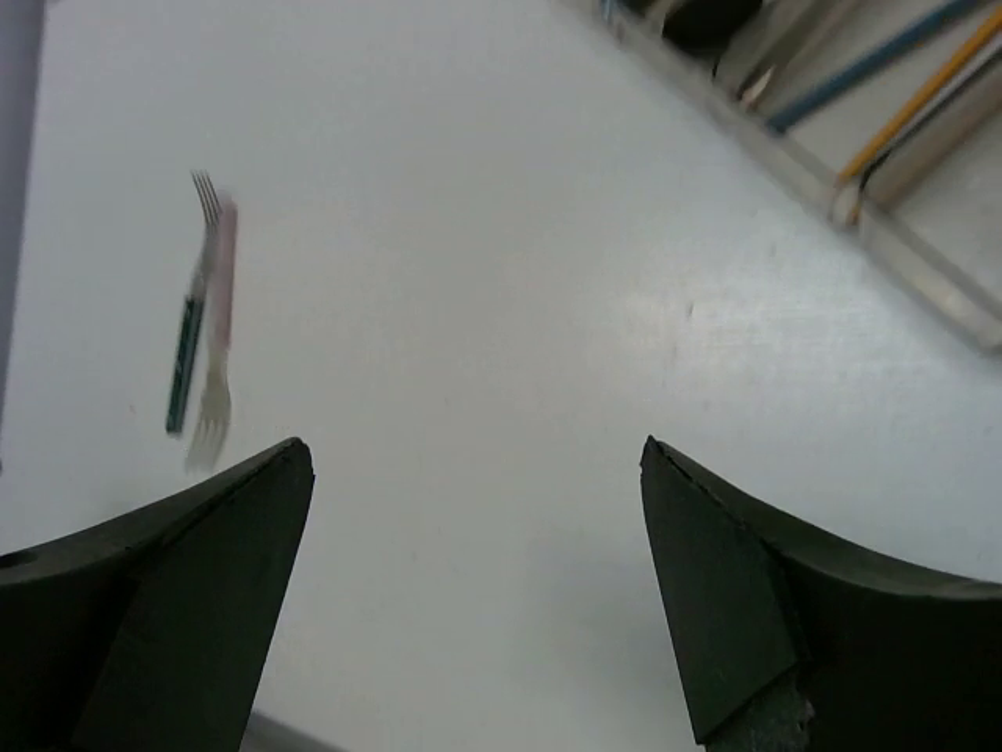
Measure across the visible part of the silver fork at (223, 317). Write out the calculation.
True span ~ 21.1 cm
Edges: (204, 469), (237, 211)
Span in the image = sqrt((237 - 204)**2 + (469 - 211)**2) = 260 px
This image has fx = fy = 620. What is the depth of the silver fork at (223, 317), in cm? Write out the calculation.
Depth = focal length * true span / span in the image = 620 * 21.1 / 260 = 50.3 cm
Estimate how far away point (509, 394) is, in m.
0.357
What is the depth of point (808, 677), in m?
0.070
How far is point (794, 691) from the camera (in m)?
0.073
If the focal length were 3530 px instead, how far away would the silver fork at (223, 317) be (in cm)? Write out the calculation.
Depth = focal length * true span / span in the image = 3530 * 21.1 / 260 = 286.5 cm
